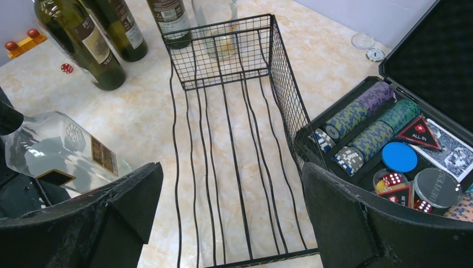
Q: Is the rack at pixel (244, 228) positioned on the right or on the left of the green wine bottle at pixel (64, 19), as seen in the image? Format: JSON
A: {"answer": "right"}
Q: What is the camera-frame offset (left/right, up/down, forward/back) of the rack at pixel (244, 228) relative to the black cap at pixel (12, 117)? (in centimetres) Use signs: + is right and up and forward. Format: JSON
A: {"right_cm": 24.2, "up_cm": -17.2, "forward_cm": 15.2}
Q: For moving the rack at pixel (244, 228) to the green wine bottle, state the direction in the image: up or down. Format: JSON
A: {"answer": "up"}
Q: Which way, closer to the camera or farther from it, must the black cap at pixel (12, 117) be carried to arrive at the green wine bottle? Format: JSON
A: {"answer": "farther"}
